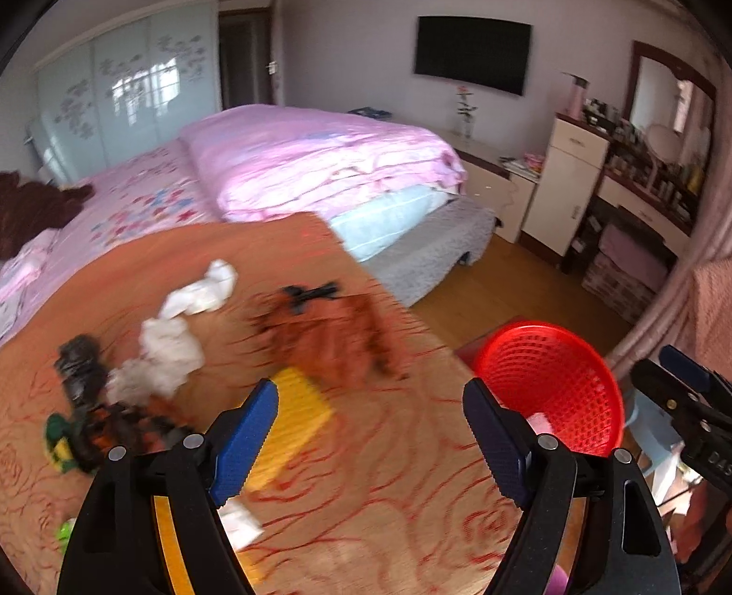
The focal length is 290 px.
### how far between the red basket at (558, 372) and the rust-brown crumpled rag at (331, 335)
Answer in millimeters.
330

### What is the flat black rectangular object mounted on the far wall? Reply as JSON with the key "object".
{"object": "television"}

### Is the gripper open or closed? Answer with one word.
Open

### nearer the camera? the orange patterned cloth at (393, 490) or the red basket at (558, 372)
orange patterned cloth

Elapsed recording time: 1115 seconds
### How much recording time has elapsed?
The elapsed recording time is 1115 seconds.

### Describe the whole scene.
A gripper is held over an orange-brown surface with a swirling pattern, scattered with crumpled white, black and rust-coloured items and something yellow. A red basket sits to the right. Behind is a bedroom with a bed in pink bedding, a wall-mounted television and a dressing table with a mirror.

